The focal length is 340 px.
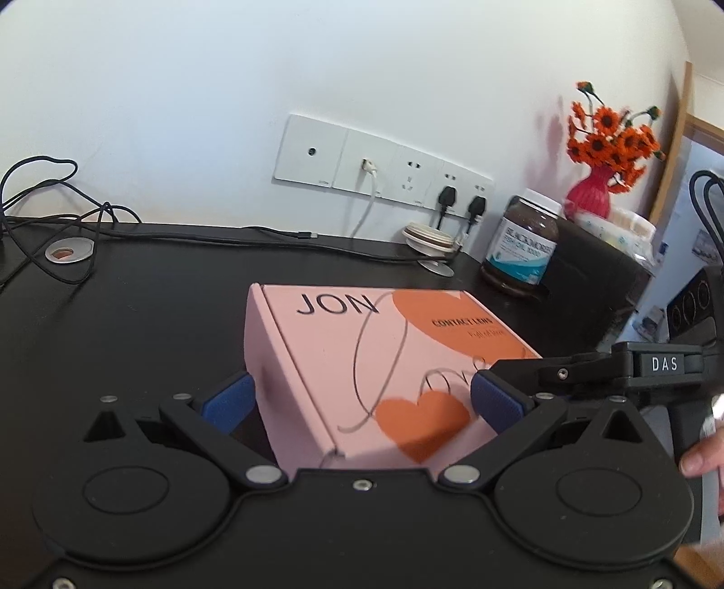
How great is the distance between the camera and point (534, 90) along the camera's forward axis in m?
0.535

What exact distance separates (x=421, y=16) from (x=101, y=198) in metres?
0.507

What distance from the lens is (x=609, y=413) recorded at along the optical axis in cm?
7.0

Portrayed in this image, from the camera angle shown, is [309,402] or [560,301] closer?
[309,402]

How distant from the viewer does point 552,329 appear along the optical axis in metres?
0.433

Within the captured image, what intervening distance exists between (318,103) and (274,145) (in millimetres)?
81

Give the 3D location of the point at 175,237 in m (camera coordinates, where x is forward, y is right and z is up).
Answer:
(0.327, -0.204, 0.064)

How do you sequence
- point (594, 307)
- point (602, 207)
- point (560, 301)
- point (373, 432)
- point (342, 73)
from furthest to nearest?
point (602, 207) > point (560, 301) > point (594, 307) > point (342, 73) > point (373, 432)

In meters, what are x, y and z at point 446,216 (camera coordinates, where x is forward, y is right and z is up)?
(0.586, 0.151, 0.143)

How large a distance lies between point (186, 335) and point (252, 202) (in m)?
0.255

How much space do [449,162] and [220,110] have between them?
1.225ft

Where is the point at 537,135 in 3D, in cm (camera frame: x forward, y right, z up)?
(60.3, 37.9, 34.7)

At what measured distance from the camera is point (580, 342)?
16.79 inches

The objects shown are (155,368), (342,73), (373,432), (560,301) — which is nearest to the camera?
(373,432)

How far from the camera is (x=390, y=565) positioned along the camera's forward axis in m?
0.038

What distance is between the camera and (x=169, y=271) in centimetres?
27.3

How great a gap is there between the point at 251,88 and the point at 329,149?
0.136 m

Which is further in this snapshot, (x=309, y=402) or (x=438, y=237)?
(x=438, y=237)

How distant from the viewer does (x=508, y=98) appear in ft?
1.710

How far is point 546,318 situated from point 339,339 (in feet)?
1.419

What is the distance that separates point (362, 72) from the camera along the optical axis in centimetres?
38.9

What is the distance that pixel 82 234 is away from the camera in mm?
264

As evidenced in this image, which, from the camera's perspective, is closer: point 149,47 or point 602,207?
point 149,47
